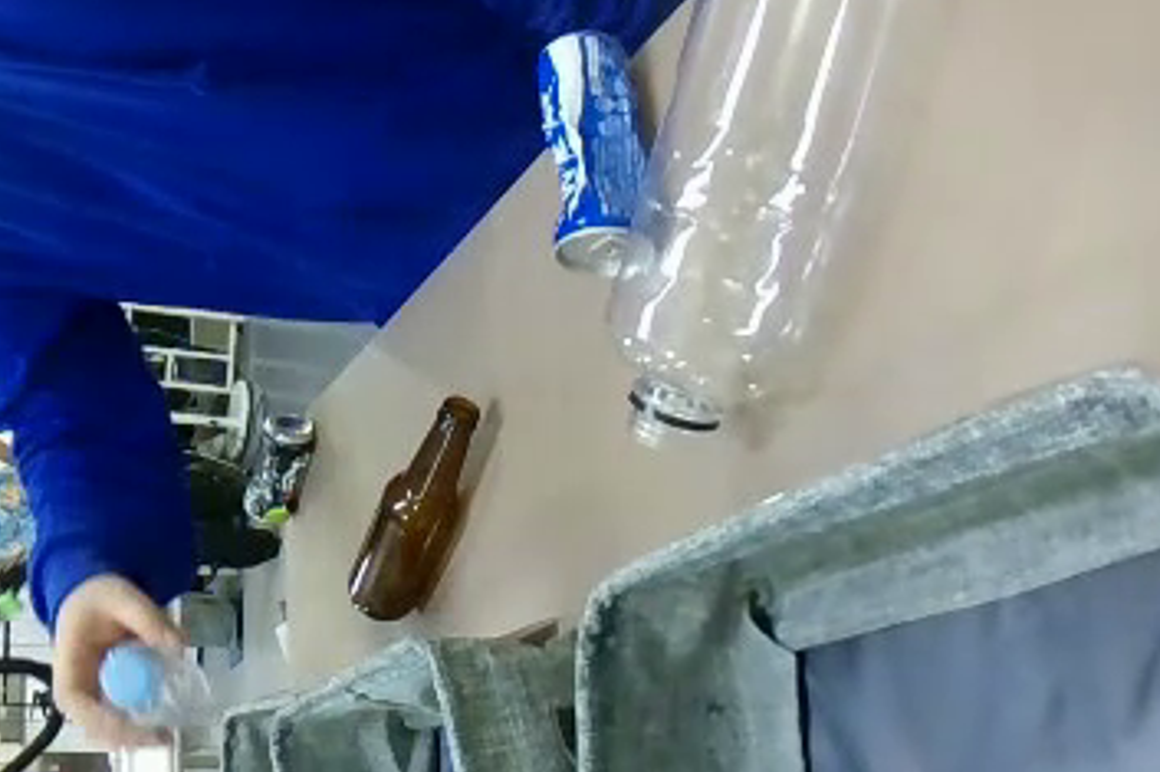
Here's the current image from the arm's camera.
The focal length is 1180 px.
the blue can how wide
4.5 cm

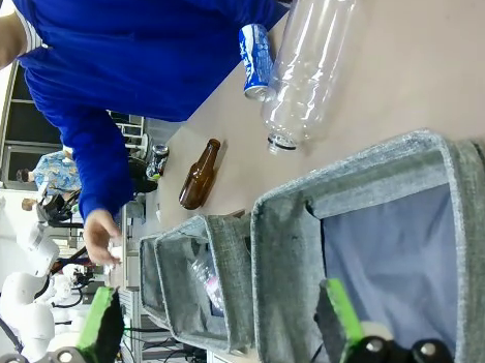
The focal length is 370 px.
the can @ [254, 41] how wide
4.5 cm

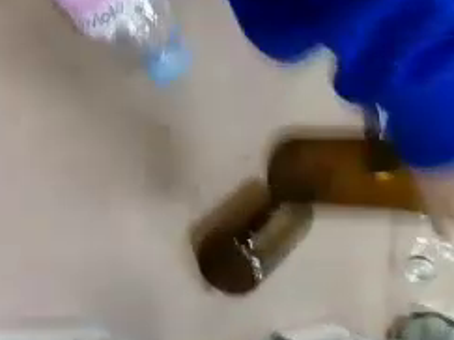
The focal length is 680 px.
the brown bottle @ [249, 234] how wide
8.3 cm

